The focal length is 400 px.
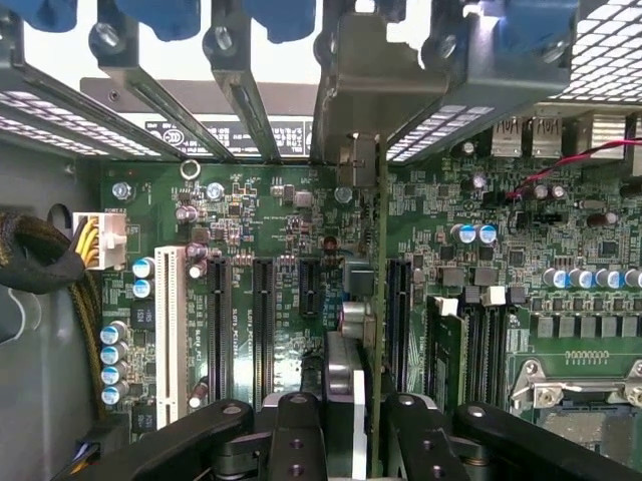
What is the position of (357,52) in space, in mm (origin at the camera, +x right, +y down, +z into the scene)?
(7, -36, 74)

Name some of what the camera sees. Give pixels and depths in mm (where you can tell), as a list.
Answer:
- motherboard (271,220): 181 mm
- gpu (366,291)

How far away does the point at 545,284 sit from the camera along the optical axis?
18.8 centimetres

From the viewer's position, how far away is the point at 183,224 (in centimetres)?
17.9

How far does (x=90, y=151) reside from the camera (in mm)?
153

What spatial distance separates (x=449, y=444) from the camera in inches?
3.29

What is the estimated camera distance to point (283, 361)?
0.605 ft

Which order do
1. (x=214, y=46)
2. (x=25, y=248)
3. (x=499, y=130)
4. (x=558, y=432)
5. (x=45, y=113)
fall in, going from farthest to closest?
(x=558, y=432)
(x=499, y=130)
(x=25, y=248)
(x=45, y=113)
(x=214, y=46)

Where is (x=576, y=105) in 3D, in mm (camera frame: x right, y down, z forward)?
(97, -53, 148)

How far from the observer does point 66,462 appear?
16.4cm

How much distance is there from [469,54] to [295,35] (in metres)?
0.032

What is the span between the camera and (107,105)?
99 millimetres

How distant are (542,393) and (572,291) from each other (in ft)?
0.167

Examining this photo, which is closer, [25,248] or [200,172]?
[25,248]

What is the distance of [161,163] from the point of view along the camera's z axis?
0.178m

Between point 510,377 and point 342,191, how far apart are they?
121 millimetres

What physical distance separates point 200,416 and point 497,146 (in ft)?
0.501
